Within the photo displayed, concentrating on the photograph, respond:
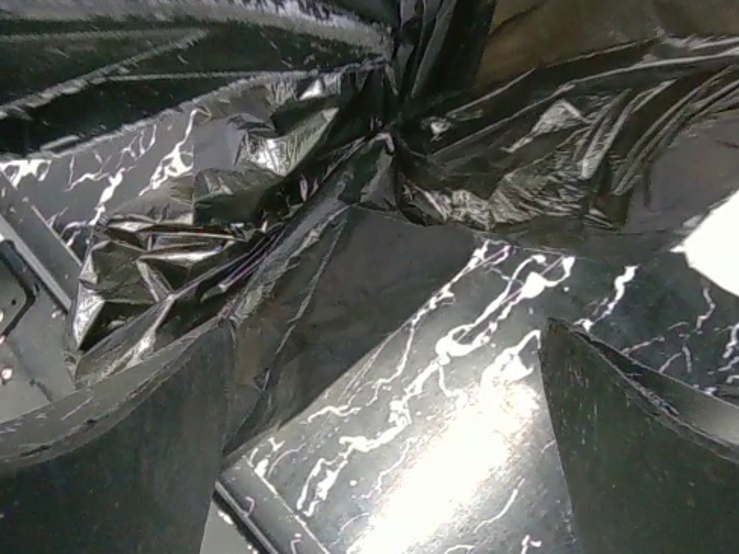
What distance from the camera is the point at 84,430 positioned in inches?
3.27

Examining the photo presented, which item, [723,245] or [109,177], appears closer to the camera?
[723,245]

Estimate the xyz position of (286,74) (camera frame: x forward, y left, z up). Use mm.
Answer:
(112, 16, 38)

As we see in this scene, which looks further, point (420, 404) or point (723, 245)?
point (420, 404)

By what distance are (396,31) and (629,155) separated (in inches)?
2.00

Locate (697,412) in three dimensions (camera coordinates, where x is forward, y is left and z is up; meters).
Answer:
(0.084, -0.048, -0.020)

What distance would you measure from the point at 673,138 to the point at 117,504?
0.369 ft

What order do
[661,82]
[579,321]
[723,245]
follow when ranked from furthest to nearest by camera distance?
[579,321], [723,245], [661,82]

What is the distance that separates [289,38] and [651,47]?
6.6 centimetres

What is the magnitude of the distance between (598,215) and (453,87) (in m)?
0.040

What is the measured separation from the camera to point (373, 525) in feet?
1.469

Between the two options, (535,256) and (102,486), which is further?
(535,256)

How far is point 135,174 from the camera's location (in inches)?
21.07

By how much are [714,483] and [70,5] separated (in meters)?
0.098

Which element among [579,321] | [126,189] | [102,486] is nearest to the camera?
[102,486]

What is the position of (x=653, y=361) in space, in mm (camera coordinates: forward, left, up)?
(395, -193, -57)

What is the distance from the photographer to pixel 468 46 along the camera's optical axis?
0.371 feet

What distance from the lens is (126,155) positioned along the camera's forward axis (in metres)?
0.541

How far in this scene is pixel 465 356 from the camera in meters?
0.434

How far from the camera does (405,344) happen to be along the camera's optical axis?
449 mm

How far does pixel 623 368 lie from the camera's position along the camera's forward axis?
0.348ft

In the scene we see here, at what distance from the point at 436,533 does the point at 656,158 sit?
384 millimetres

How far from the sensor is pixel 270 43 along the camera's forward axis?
9.9 centimetres
